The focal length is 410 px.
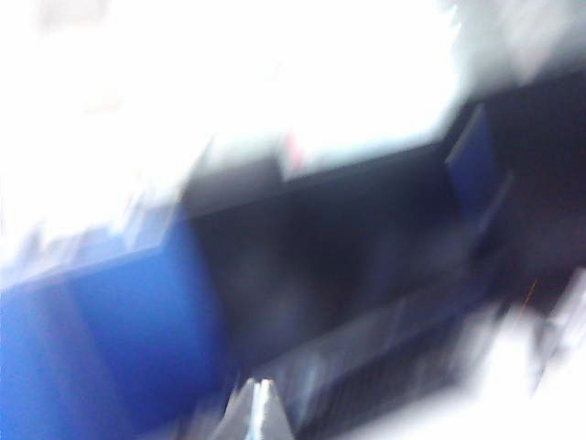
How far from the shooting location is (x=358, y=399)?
0.71 metres

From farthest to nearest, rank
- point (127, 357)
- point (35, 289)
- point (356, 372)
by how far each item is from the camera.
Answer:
point (356, 372)
point (127, 357)
point (35, 289)

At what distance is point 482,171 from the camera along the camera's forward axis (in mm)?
825

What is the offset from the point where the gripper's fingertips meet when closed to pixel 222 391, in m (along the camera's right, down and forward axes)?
(-0.119, 0.244, 0.595)

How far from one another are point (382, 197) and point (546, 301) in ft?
1.49

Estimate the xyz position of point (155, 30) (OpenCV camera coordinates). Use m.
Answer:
(-0.332, -0.434, 0.953)

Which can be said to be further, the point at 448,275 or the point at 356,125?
the point at 356,125

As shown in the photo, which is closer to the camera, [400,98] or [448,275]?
[448,275]

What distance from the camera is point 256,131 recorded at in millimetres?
1005

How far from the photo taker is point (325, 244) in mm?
695

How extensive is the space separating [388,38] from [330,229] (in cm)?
61.3

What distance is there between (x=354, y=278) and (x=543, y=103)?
20.05 inches

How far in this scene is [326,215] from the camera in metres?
0.69

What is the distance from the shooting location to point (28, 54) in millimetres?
919

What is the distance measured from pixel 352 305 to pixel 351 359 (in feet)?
0.32

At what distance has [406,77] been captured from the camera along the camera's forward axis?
41.66 inches

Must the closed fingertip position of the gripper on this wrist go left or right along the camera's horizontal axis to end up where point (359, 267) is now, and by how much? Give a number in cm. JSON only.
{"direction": "right", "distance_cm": 11.2}

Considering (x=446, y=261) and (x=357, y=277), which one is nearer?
(x=357, y=277)

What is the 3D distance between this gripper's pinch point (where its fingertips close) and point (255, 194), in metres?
0.56

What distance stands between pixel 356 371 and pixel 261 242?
0.33m

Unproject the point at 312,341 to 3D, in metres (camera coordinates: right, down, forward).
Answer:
(0.020, 0.201, 0.697)

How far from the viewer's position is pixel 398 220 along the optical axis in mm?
758

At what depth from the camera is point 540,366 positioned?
28.80 inches

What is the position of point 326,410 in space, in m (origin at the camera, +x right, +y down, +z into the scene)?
(0.043, 0.319, 0.705)

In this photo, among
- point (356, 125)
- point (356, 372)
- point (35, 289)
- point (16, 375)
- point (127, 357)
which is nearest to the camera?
point (16, 375)

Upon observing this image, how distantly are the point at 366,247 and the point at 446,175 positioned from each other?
22.0cm

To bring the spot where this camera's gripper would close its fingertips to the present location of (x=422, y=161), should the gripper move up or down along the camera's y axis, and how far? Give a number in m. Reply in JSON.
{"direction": "up", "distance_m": 0.148}
